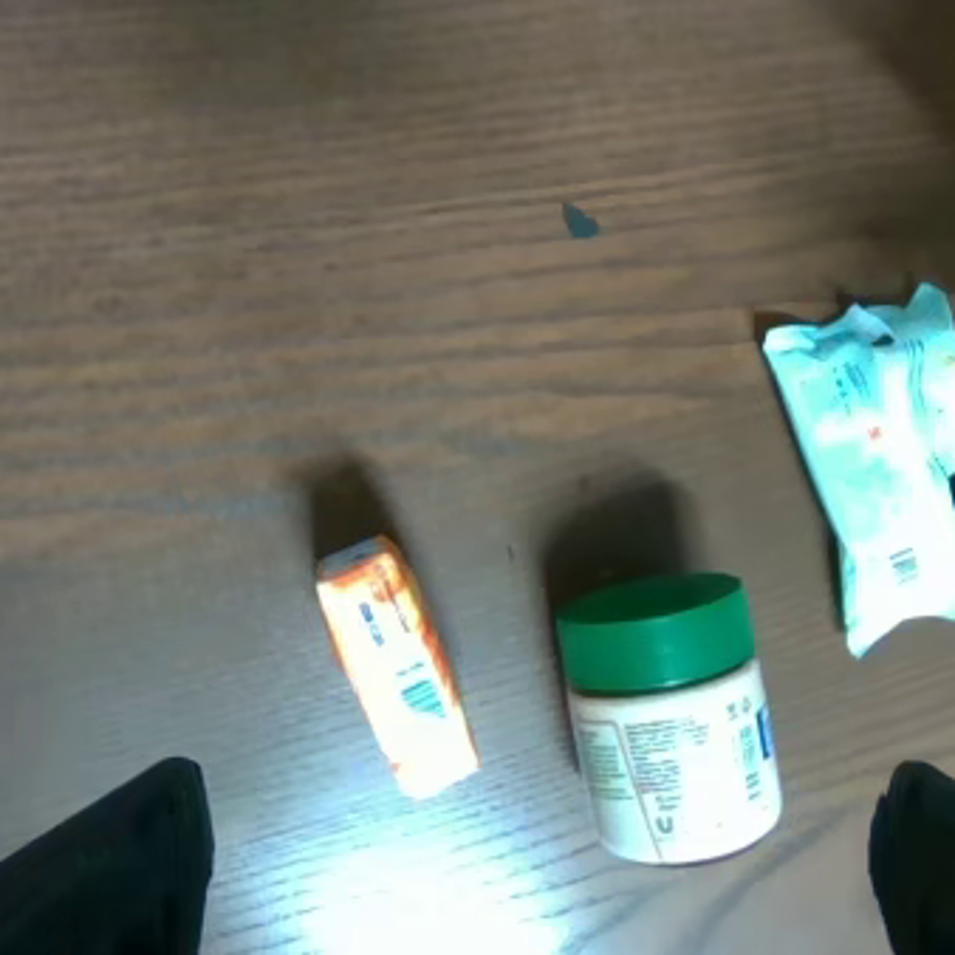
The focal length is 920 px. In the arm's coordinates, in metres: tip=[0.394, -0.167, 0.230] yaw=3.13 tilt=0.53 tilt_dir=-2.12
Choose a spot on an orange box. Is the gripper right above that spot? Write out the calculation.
Orange box: at (388, 642)
Where the gripper would land: (353, 596)
Offset right in the image ≈ 0.011 m
Offset up in the image ≈ -0.015 m
Image right, in the arm's axes = (cos(yaw), sin(yaw)) = (cos(3.13), sin(3.13)) = (-1.000, 0.012)
Image up, in the arm's axes = (-sin(yaw), cos(yaw)) = (-0.012, -1.000)
Move = offset right × image right + offset up × image up = 0.011 × (-1.000, 0.012) + (-0.015) × (-0.012, -1.000) = (-0.011, 0.015) m
Target = tip + move = (0.394, -0.167) + (-0.011, 0.015) = (0.383, -0.152) m
Length of the move = √((-0.011)² + 0.015²) = 0.019 m
Lined up (within 0.02 m)? 0.019 < 0.02, so yes
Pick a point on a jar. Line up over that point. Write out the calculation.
Jar: at (656, 637)
Where the gripper would land: (353, 596)
Offset right in the image ≈ 0.093 m
Offset up in the image ≈ -0.015 m
Image right, in the arm's axes = (cos(yaw), sin(yaw)) = (cos(3.13), sin(3.13)) = (-1.000, 0.012)
Image up, in the arm's axes = (-sin(yaw), cos(yaw)) = (-0.012, -1.000)
Move = offset right × image right + offset up × image up = 0.093 × (-1.000, 0.012) + (-0.015) × (-0.012, -1.000) = (-0.093, 0.016) m
Target = tip + move = (0.394, -0.167) + (-0.093, 0.016) = (0.301, -0.151) m
Length of the move = √((-0.093)² + 0.016²) = 0.094 m
Lined up to begin with (within 0.02 m)? 0.094 ≥ 0.02, so no
